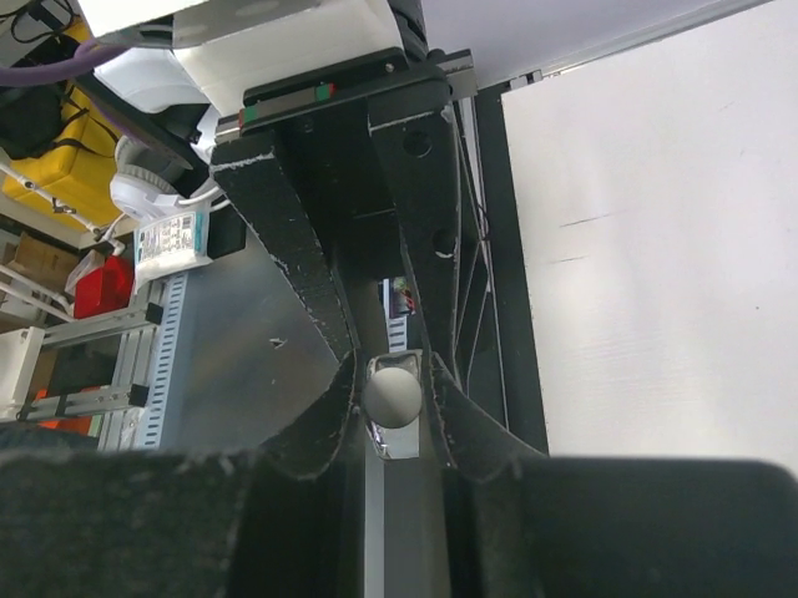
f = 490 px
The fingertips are 13.4 in off the table.
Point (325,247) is 14.1 in above the table.
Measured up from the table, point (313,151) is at 14.9 in.
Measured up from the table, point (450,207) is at 14.0 in.
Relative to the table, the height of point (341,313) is 13.4 in.
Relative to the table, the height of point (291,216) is 14.6 in.
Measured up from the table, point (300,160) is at 14.9 in.
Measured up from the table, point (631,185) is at 0.0 in.
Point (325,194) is 14.3 in above the table.
